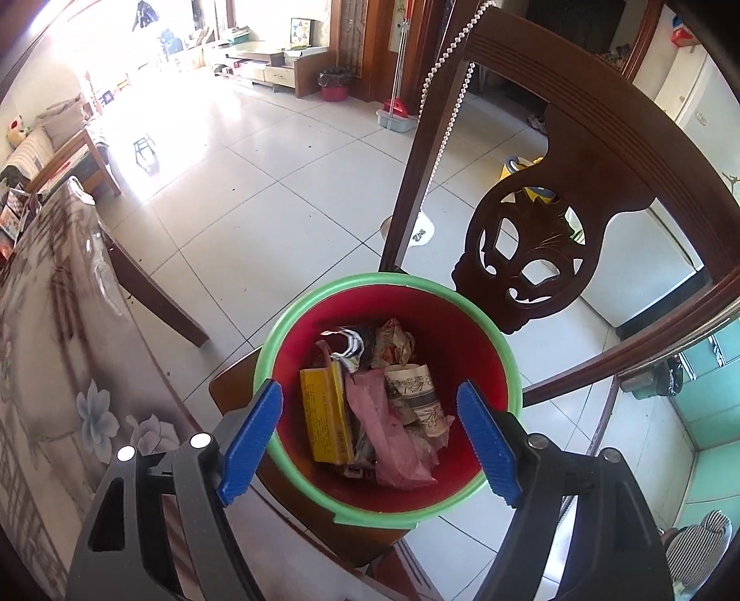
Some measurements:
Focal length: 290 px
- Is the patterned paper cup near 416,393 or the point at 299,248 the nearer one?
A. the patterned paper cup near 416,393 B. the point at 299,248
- A.
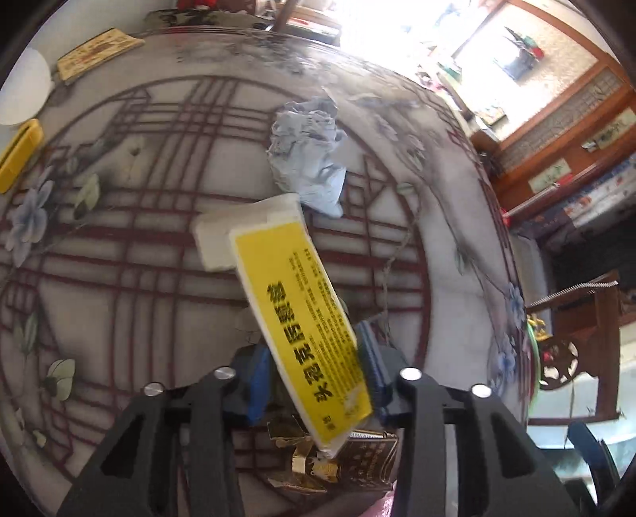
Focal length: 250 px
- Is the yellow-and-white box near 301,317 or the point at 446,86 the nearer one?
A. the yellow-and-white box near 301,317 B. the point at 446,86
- A.
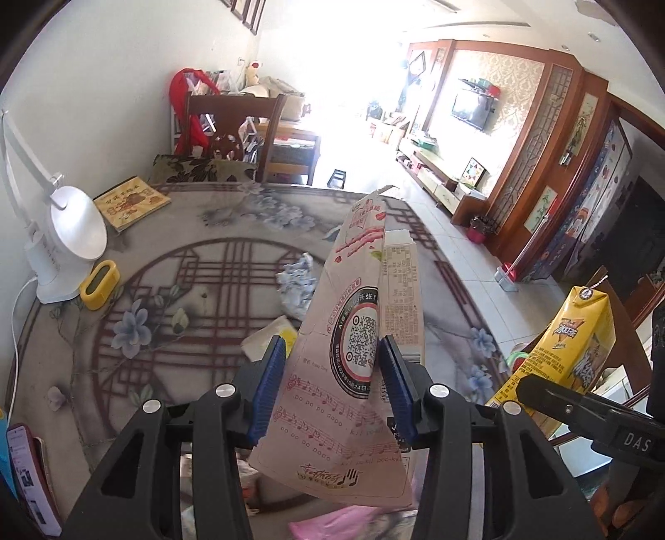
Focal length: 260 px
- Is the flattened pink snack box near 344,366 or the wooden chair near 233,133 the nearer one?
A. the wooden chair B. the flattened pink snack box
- B.
